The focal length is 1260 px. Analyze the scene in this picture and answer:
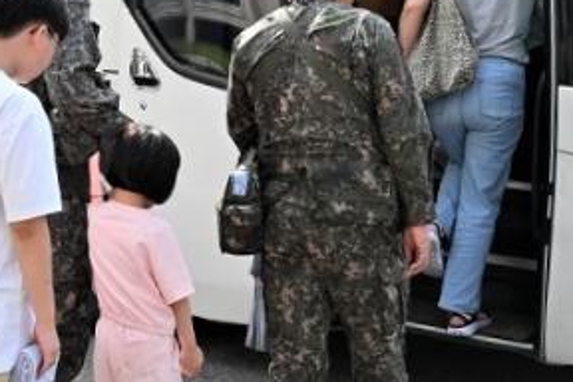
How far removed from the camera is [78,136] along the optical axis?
3.82 meters

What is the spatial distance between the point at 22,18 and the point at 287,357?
1575mm

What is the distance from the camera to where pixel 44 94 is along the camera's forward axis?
388cm

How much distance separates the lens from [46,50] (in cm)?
321

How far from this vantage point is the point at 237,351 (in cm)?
613

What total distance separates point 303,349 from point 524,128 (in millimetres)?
2007

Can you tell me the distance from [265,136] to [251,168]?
0.12 m

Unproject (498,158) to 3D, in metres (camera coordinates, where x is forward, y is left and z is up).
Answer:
(5.27, -0.87, 0.14)

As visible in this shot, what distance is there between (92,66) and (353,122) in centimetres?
84

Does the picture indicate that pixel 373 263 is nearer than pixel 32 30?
No

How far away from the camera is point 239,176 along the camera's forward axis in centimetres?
411

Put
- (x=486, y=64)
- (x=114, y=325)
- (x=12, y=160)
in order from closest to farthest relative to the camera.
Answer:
(x=12, y=160), (x=114, y=325), (x=486, y=64)

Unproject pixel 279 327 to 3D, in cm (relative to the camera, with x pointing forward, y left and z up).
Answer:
(420, 2, -45)

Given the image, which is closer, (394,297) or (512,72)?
(394,297)

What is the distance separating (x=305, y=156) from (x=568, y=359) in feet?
5.16

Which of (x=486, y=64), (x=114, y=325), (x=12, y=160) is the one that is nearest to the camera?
(x=12, y=160)

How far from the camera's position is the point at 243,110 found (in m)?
4.26

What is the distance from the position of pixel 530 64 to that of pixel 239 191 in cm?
208

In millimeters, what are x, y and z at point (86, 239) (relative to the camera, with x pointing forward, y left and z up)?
(3952, 629, -153)

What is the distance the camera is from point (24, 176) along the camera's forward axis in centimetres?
301

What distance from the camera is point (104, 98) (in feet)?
12.4

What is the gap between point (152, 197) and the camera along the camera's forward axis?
3725 mm
